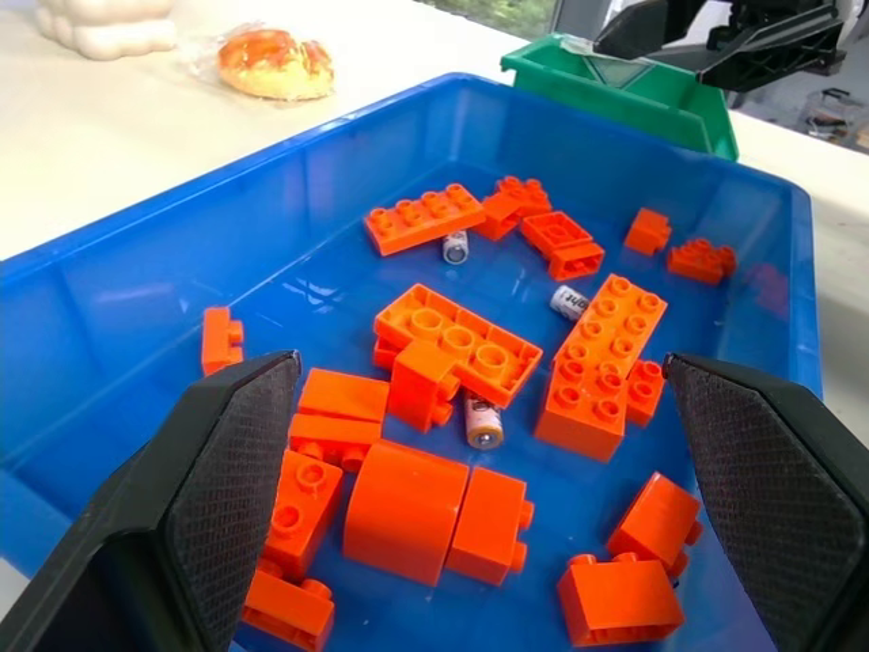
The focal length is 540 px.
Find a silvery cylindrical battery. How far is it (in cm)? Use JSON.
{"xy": [484, 428], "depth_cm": 19.8}
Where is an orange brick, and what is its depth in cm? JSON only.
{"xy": [486, 550], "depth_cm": 15.9}
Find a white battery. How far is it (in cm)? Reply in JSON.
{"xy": [565, 302], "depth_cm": 26.6}
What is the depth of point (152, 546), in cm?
5.6
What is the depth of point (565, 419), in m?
0.202
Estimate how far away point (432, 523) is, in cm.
15.2
